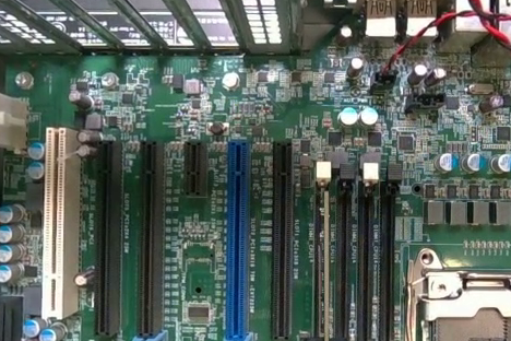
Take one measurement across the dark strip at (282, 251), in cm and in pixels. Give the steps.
Physical size ≈ 9.1 cm
Opposite edges: (281, 340), (284, 142)
Apparent size = sqrt((284 - 281)^2 + (340 - 142)^2) = 198 px
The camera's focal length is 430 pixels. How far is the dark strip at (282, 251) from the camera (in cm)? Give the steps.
Distance from the camera = focal length * physical size / apparent size = 430 * 9.1 / 198 = 19.8 cm
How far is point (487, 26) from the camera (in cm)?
10.2
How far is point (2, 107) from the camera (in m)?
0.190
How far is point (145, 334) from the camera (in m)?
0.195
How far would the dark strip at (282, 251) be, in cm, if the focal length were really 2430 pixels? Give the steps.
Distance from the camera = focal length * physical size / apparent size = 2430 * 9.1 / 198 = 111.7 cm
